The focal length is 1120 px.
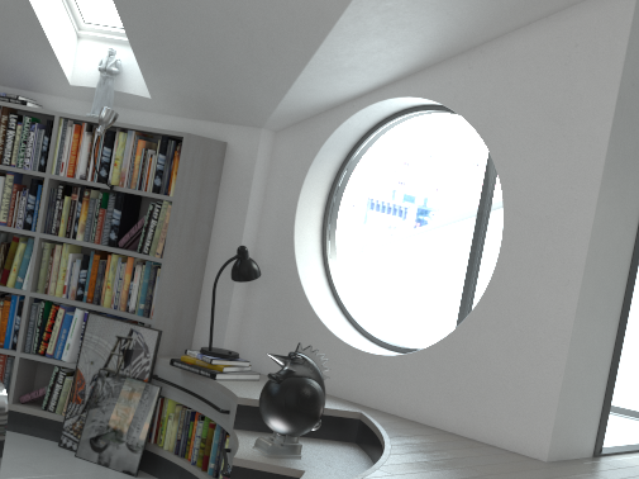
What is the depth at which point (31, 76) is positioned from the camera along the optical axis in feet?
24.4

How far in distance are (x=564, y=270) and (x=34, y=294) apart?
11.3ft

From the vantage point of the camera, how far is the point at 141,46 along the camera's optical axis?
683cm

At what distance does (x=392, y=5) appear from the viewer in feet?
18.0

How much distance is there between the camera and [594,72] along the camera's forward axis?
564 cm

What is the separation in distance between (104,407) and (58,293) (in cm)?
86

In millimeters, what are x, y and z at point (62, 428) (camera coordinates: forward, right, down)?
(7048, -1600, 1183)

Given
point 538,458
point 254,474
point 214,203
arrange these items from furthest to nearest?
1. point 214,203
2. point 538,458
3. point 254,474

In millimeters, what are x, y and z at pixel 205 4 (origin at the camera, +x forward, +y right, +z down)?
(6106, -604, -1250)

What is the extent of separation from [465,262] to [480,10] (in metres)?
20.6

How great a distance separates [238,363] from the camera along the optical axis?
6.51 m

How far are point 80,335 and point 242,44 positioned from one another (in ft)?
7.28

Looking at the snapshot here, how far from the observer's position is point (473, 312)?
595 cm

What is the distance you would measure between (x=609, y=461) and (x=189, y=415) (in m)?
2.41

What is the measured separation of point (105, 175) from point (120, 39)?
885 millimetres

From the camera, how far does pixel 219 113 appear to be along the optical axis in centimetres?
704

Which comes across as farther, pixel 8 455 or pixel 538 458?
pixel 8 455

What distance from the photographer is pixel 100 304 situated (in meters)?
7.17

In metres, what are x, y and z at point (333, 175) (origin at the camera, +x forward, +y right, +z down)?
(6.99, 0.09, -0.39)

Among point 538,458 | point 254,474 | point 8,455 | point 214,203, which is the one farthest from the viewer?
point 214,203

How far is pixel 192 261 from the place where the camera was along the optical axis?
7.01m

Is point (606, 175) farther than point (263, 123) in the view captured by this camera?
No

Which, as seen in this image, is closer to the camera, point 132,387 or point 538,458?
point 538,458
